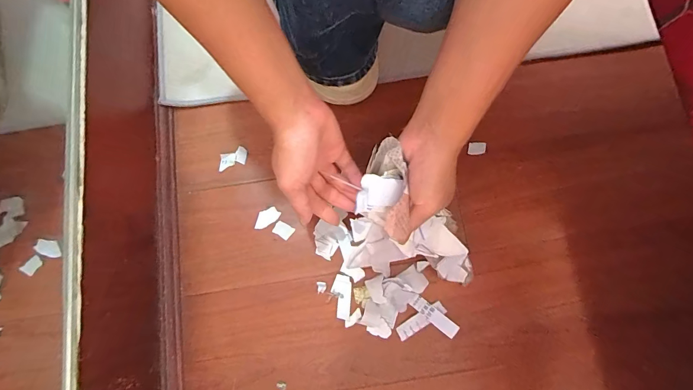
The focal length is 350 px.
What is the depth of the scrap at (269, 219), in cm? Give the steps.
Endpoints: (254, 228), (280, 212)
True size ~ 3.9 cm
Apparent size = sqrt((280 - 254)**2 + (228 - 212)**2) = 31 px
Depth = focal length * true size / apparent size = 350 * 3.9 / 31 = 44.0 cm
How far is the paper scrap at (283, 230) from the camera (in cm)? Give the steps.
Endpoints: (274, 225), (291, 235)
True size ~ 2.5 cm
Apparent size = sqrt((291 - 274)**2 + (235 - 225)**2) = 20 px
Depth = focal length * true size / apparent size = 350 * 2.5 / 20 = 43.8 cm
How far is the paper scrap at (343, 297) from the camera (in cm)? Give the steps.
Endpoints: (342, 275), (339, 319)
True size ~ 5.3 cm
Apparent size = sqrt((342 - 339)**2 + (319 - 275)**2) = 44 px
Depth = focal length * true size / apparent size = 350 * 5.3 / 44 = 42.2 cm
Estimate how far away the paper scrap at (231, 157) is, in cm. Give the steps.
Endpoints: (219, 162), (247, 153)
True size ~ 3.9 cm
Apparent size = sqrt((247 - 219)**2 + (162 - 153)**2) = 29 px
Depth = focal length * true size / apparent size = 350 * 3.9 / 29 = 47.1 cm
